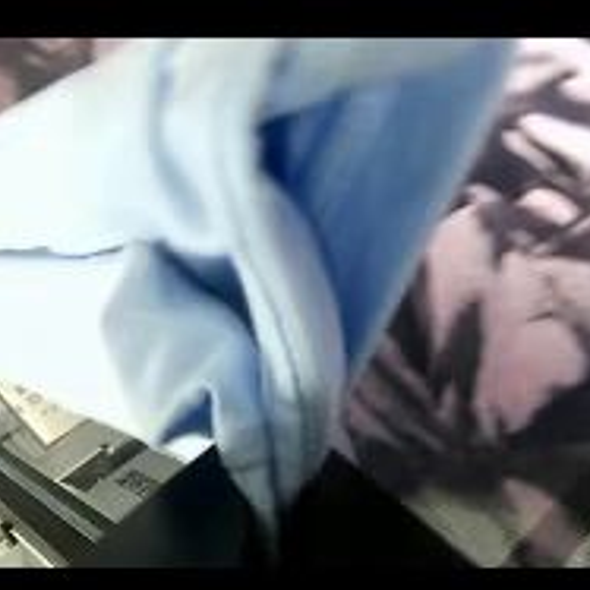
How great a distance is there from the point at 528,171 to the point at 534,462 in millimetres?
93

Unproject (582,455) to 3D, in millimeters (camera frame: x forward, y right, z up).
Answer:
(194, 76, -43)

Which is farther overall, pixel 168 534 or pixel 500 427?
pixel 500 427

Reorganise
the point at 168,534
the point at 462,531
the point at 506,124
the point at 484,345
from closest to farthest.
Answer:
the point at 168,534
the point at 506,124
the point at 484,345
the point at 462,531

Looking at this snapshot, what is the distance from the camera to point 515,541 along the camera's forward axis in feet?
0.784

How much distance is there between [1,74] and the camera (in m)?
0.317

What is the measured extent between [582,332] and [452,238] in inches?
1.46

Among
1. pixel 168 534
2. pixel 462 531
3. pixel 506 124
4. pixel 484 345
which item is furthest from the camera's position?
pixel 462 531

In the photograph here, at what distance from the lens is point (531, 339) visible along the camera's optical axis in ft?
0.599

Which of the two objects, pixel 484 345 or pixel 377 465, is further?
pixel 377 465

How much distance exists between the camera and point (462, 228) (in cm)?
17.8

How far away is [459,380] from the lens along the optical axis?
21.2 cm

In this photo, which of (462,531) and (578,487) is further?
(462,531)

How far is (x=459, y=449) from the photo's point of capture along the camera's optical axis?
0.762 ft

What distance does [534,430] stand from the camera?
0.202 meters

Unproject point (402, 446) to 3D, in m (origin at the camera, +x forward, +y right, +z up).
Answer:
(0.256, 0.038, -0.053)

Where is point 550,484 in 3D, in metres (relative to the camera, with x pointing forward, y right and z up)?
(0.210, 0.073, -0.054)

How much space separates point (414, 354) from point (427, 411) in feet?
0.077

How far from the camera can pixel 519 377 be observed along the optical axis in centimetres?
19.4

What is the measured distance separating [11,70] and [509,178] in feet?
0.764

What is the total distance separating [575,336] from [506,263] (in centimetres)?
2.3

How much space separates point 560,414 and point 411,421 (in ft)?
0.197

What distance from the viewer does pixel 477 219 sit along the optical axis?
0.565 feet
